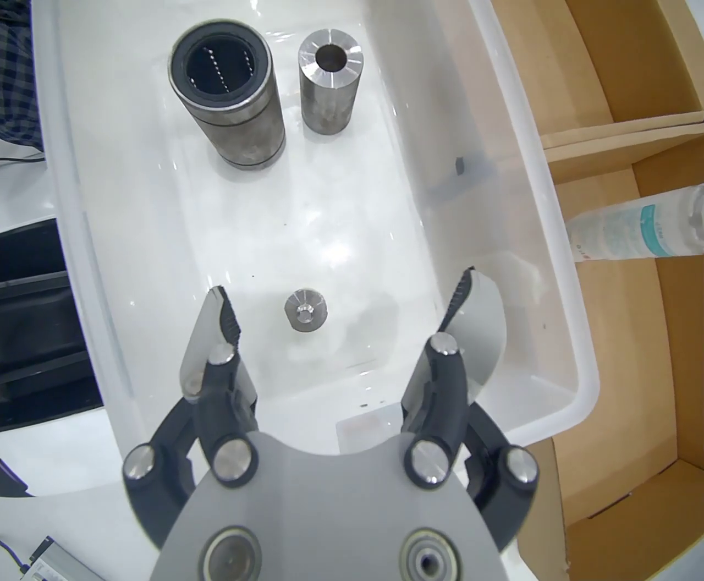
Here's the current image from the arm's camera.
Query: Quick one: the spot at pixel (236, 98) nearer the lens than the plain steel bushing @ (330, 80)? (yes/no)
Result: Yes.
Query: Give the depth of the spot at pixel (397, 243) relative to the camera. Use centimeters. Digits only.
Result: 19.8
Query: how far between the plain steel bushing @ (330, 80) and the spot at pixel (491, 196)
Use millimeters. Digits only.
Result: 109
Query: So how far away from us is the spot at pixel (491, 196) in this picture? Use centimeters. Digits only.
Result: 13.0
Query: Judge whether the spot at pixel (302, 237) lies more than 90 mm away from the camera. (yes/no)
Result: Yes.
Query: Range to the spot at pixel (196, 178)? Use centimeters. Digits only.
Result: 18.3
